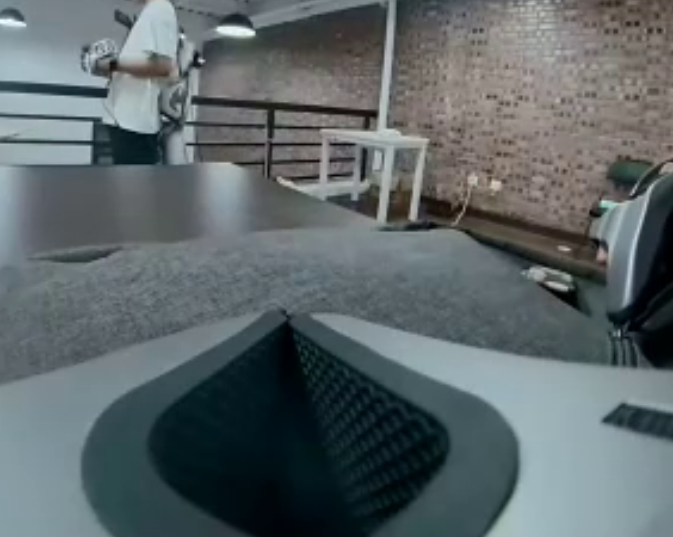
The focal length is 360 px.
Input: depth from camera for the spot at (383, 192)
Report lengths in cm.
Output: 315.2 centimeters
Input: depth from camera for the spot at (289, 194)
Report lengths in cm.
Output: 84.7 centimeters
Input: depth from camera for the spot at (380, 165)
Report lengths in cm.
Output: 452.8 centimeters
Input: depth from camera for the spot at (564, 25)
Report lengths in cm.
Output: 270.3 centimeters
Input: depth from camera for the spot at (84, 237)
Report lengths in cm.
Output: 48.0 centimeters
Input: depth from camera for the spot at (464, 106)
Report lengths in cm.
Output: 368.8 centimeters
